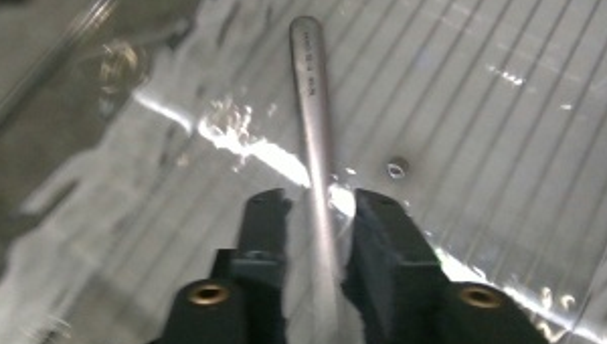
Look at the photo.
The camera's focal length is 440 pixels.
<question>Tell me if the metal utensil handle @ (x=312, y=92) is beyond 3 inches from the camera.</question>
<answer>Yep.</answer>
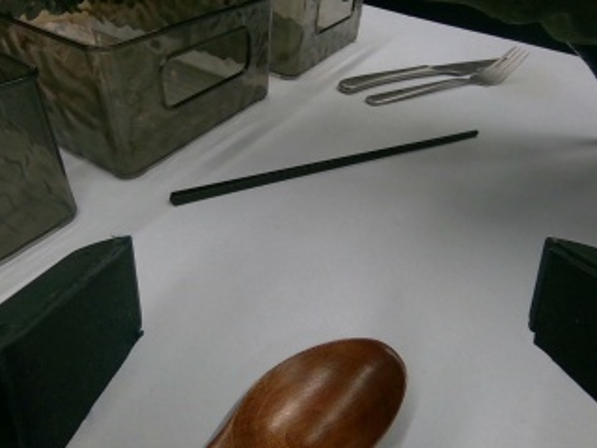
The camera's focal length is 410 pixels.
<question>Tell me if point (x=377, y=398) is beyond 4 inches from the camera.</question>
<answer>Yep.</answer>
